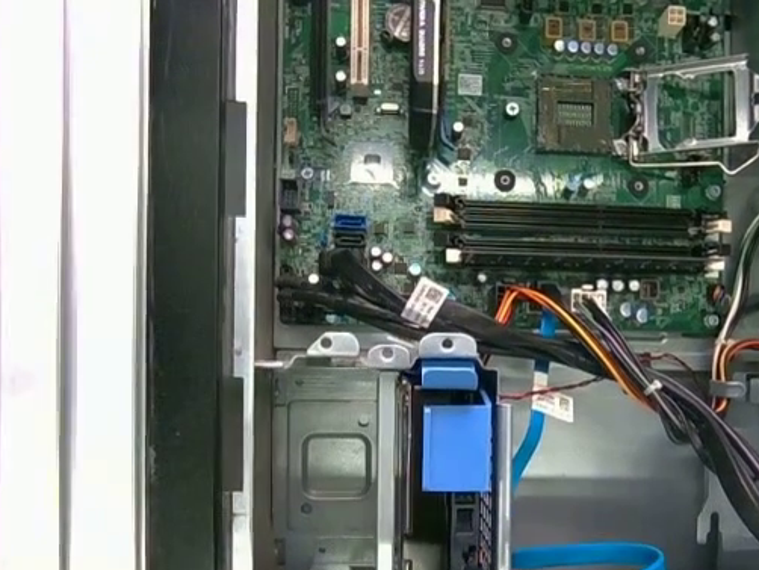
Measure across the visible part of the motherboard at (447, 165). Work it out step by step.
True size ≈ 24.5 cm
Edge pixels: (279, 164), (722, 167)
Size in pixels = √((722 − 279)² + (167 − 164)²) = 443 px
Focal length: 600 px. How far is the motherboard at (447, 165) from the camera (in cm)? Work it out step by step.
Distance from the camera = focal length × true size / size in pixels = 600 × 24.5 / 443 = 33.2 cm
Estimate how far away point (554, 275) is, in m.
0.324
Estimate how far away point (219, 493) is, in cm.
16.4
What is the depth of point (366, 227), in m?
0.320
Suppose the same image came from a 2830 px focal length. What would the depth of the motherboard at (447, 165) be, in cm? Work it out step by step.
Distance from the camera = focal length × true size / size in pixels = 2830 × 24.5 / 443 = 156.5 cm
